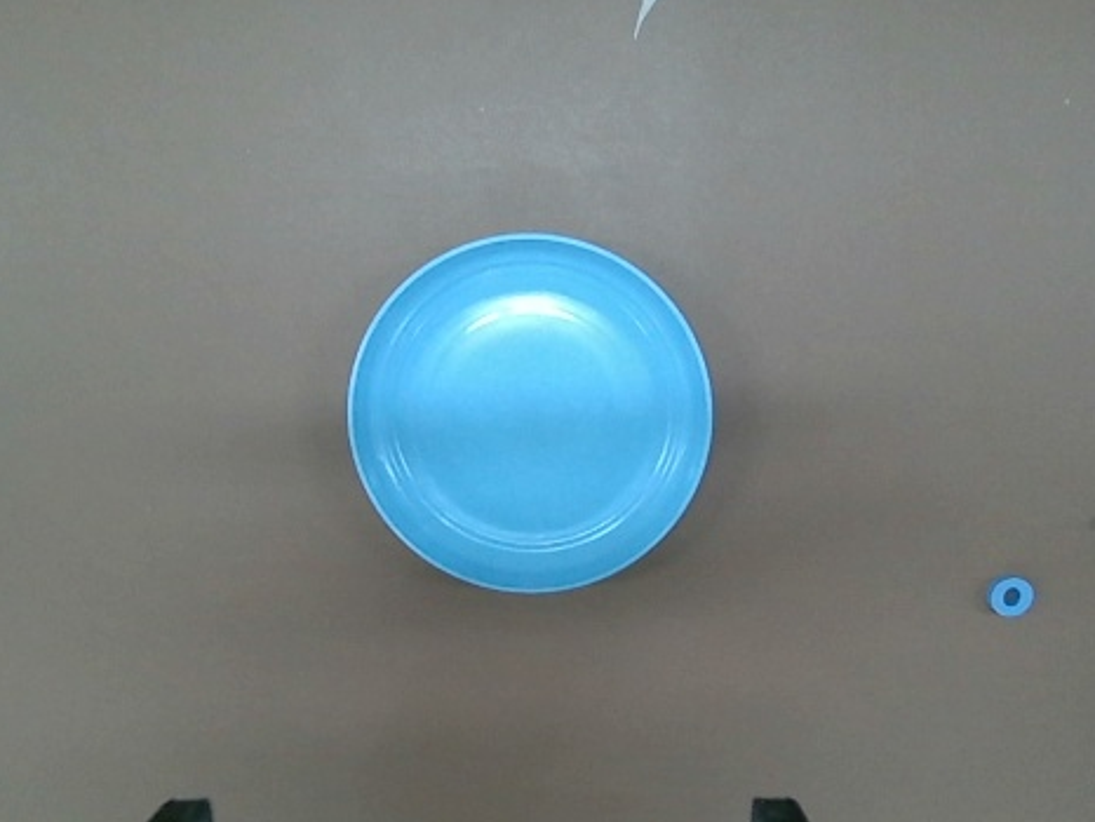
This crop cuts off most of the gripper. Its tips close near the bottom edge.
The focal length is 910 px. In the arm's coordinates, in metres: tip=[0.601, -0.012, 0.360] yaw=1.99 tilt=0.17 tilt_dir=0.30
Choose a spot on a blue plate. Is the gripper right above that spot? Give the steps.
Blue plate: at (529, 416)
Spot straight below the gripper: (537, 422)
Error right in the picture ≈ -0.005 m
Error up in the picture ≈ 0.003 m
Picture right, in the arm's axes = (cos(yaw), sin(yaw)) = (cos(1.99), sin(1.99)) = (-0.407, 0.913)
Picture up, in the arm's axes = (-sin(yaw), cos(yaw)) = (-0.913, -0.407)
Move = error right · picture right + error up · picture up = -0.005 · (-0.407, 0.913) + 0.003 · (-0.913, -0.407) = (-0.001, -0.006) m
New position = tip + move = (0.601, -0.012) + (-0.001, -0.006) = (0.600, -0.018) m
Distance to move = √((-0.001)² + (-0.006)²) = 0.006 m
Lined up (within 0.02 m)? 0.006 < 0.02, so yes
